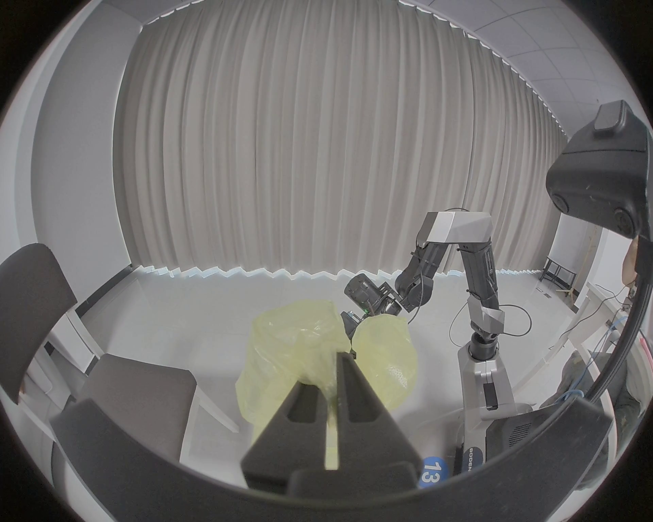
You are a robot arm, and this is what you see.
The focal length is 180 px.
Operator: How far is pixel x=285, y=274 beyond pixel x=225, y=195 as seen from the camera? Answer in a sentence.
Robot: The depth of pixel x=285, y=274 exceeds that of pixel x=225, y=195 by 0.34 m.
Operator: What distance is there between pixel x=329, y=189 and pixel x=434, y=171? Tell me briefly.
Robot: The distance separating pixel x=329, y=189 and pixel x=434, y=171 is roughly 0.89 m.
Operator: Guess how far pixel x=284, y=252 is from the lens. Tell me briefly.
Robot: The distance between the lens and pixel x=284, y=252 is 1.49 m.
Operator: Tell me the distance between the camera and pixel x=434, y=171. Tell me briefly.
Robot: The depth at pixel x=434, y=171 is 1.21 m.
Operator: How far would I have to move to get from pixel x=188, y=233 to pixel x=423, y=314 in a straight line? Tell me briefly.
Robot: Pixel x=188, y=233 and pixel x=423, y=314 are 2.08 m apart.
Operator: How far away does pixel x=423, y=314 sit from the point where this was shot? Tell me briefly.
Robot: By my estimate, pixel x=423, y=314 is 1.20 m from the camera.
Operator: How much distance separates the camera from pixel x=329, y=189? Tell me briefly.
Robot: Pixel x=329, y=189 sits 1.28 m from the camera.
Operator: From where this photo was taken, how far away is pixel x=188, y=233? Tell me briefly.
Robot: The distance from the camera to pixel x=188, y=233 is 1.30 m.
